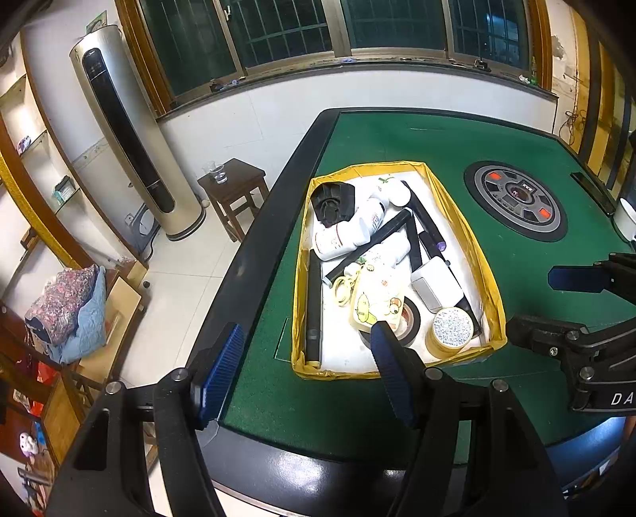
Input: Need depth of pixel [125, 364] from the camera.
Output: ~105.8 cm
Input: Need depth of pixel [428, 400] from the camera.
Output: ~6.1 cm
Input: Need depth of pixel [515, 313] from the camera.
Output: ~19.9 cm
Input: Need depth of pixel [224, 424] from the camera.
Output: ~19.0 cm
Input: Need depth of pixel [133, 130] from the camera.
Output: ~104.5 cm
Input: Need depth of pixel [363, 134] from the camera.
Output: ~52.3 cm
